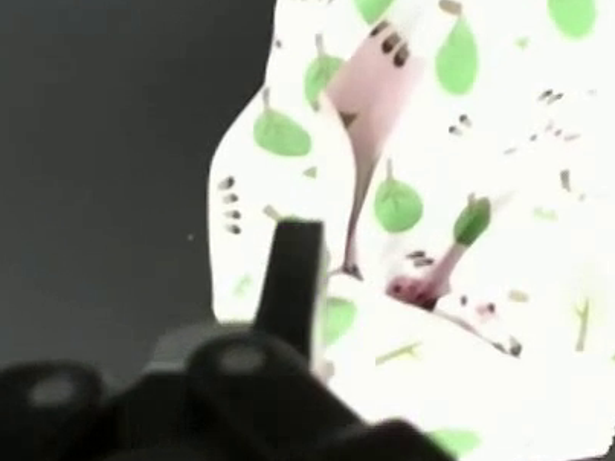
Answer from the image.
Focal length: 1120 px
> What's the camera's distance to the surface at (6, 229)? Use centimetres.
Somewhere near 30.6 centimetres.
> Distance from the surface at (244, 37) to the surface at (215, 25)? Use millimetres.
Approximately 8 millimetres.
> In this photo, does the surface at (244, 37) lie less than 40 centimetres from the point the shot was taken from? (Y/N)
Y
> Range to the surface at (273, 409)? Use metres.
Estimated at 0.112 metres.
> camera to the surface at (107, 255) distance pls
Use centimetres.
The depth is 30.7 centimetres.
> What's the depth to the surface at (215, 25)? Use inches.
That's 10.8 inches.
